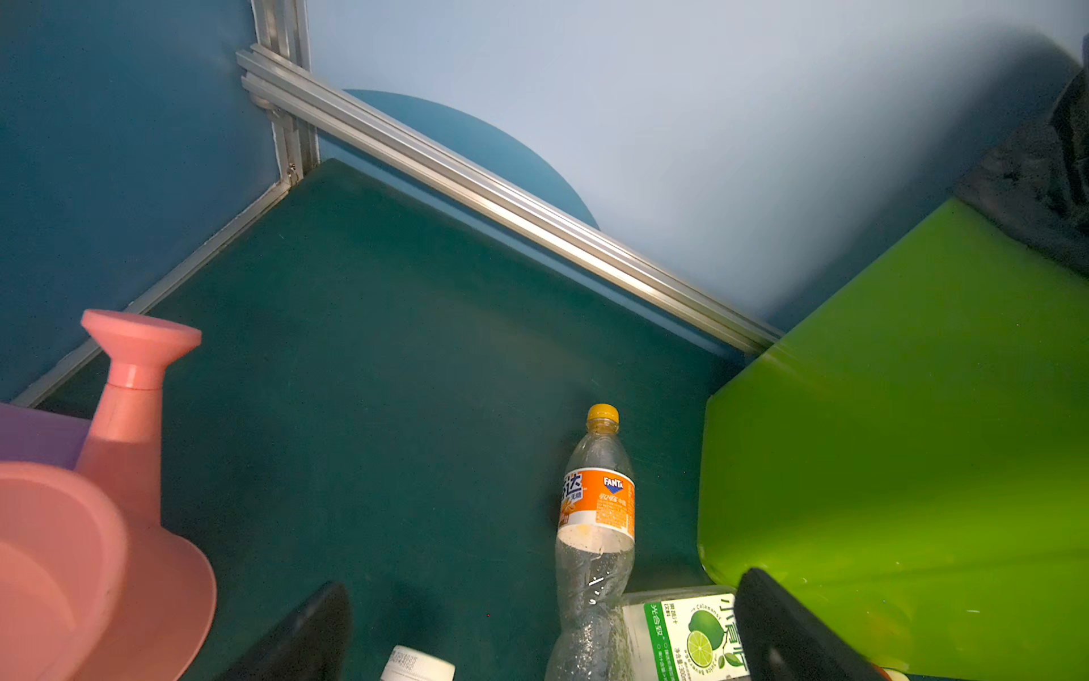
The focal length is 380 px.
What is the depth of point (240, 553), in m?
0.246
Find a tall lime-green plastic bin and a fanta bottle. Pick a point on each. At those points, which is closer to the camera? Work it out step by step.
Tall lime-green plastic bin: pixel (894, 478), depth ≈ 23.4 cm
Fanta bottle: pixel (595, 537), depth ≈ 28.3 cm
Compare the depths: 23.4 < 28.3
Closer to the camera: tall lime-green plastic bin
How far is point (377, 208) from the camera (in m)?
0.430
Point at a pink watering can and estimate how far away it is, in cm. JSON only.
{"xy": [108, 587], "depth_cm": 13.7}
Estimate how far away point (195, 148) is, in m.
0.336
